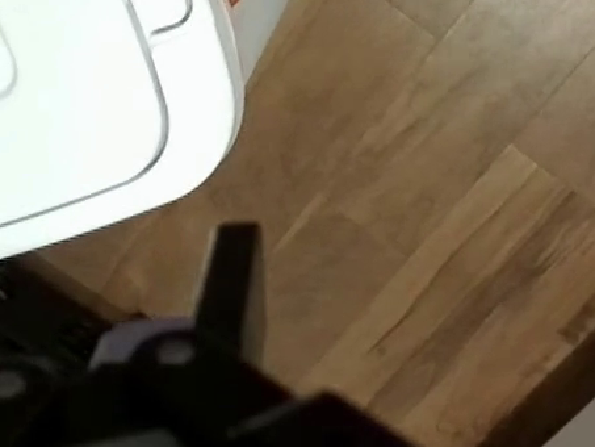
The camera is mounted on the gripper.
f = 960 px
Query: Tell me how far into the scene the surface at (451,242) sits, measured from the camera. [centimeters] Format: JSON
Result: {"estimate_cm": 126.4}
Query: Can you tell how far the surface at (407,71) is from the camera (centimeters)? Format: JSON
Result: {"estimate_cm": 117.3}
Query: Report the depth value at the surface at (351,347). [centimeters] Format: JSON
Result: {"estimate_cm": 136.0}
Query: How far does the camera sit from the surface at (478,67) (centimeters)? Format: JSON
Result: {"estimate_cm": 115.7}
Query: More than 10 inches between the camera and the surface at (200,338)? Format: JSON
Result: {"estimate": false}
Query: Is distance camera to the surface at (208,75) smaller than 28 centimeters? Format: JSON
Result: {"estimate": false}
